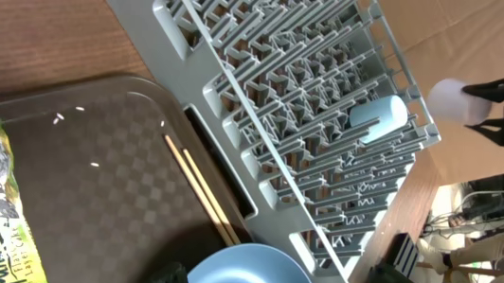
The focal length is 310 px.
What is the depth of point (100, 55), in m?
0.321
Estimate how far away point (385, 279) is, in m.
0.085
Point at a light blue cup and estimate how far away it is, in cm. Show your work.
Location: (387, 108)
Opposite edges: (371, 102), (387, 134)
Span in the image = sqrt((387 - 371)^2 + (134 - 102)^2) = 36 px
True span: about 6.5 cm
Depth = focal length * true span / span in the image = 310 * 6.5 / 36 = 56.0 cm
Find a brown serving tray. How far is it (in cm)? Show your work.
Location: (117, 218)
Opposite edges: (26, 215), (200, 139)
Span in the image = sqrt((200 - 26)^2 + (215 - 139)^2) = 190 px
True span: about 17.5 cm
Depth = focal length * true span / span in the image = 310 * 17.5 / 190 = 28.6 cm
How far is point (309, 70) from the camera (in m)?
0.543
